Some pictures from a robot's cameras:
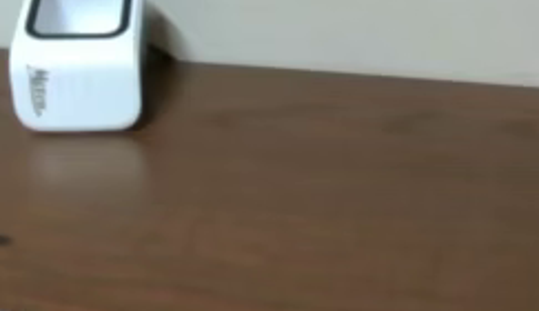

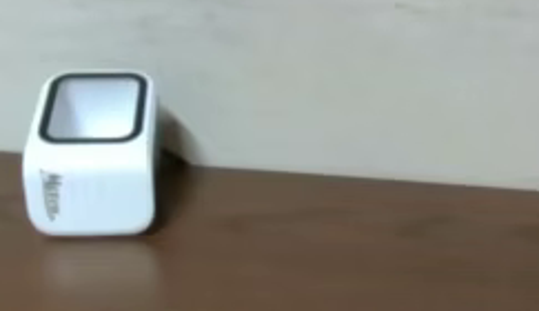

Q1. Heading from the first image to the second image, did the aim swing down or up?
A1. up

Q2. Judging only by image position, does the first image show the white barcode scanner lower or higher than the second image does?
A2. higher

